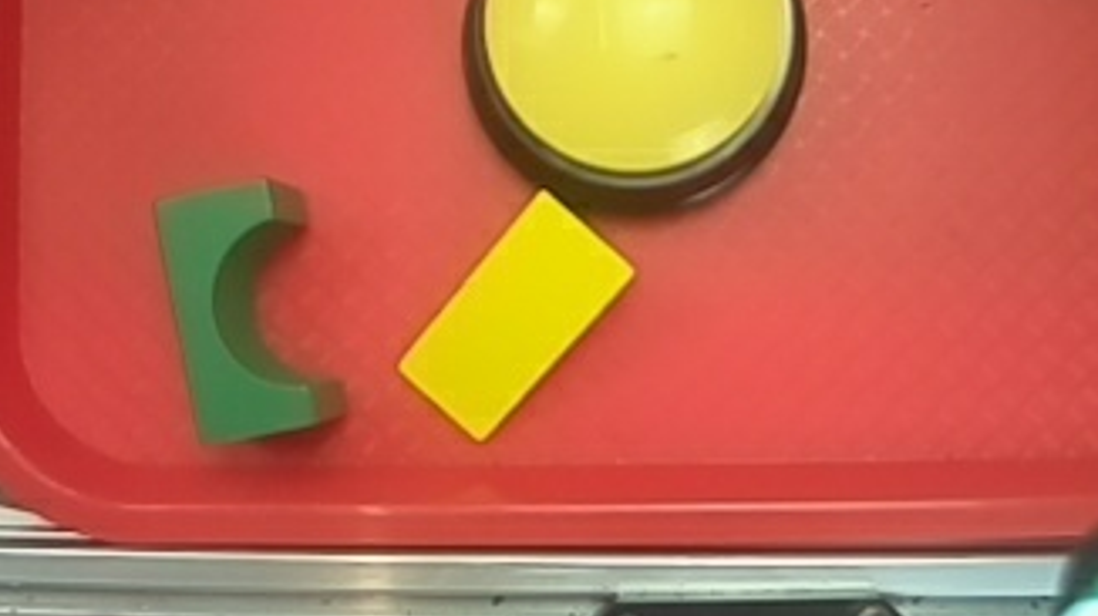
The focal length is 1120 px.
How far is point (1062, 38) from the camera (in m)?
0.297
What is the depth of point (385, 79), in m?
0.292
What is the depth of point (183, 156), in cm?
29.1
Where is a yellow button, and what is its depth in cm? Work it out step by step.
Location: (641, 21)
Endpoints: (487, 48), (797, 3)
Apparent span = sqrt((797 - 487)^2 + (48 - 3)^2) = 313 px
True span ≈ 7.4 cm
Distance from the camera = focal length * true span / apparent span = 1120 * 7.4 / 313 = 26.5 cm
